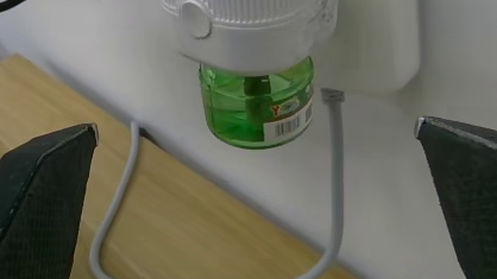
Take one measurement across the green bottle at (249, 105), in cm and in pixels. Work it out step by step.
Actual span ≈ 4.3 cm
Endpoints: (203, 108), (312, 101)
Apparent span = sqrt((312 - 203)^2 + (108 - 101)^2) = 109 px
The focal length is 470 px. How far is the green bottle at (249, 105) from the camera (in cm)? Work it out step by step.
Depth = focal length * actual span / apparent span = 470 * 4.3 / 109 = 18.5 cm
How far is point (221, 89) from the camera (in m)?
0.174
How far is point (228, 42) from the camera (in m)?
0.152
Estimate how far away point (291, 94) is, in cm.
17.4
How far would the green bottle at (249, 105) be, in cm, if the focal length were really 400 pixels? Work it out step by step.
Depth = focal length * actual span / apparent span = 400 * 4.3 / 109 = 15.8 cm
